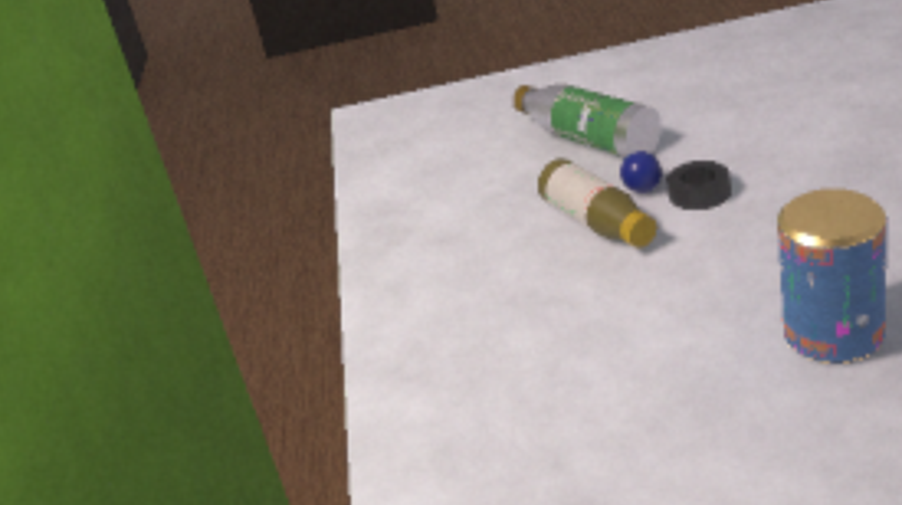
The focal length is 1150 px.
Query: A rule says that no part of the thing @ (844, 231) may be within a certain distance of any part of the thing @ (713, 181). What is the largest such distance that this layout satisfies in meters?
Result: 0.17
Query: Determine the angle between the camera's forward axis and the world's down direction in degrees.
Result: 58
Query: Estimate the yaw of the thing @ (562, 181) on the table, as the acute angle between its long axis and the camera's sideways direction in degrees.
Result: 60
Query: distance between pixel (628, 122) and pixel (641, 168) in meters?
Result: 0.07
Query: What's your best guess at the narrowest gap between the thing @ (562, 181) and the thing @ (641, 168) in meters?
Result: 0.02
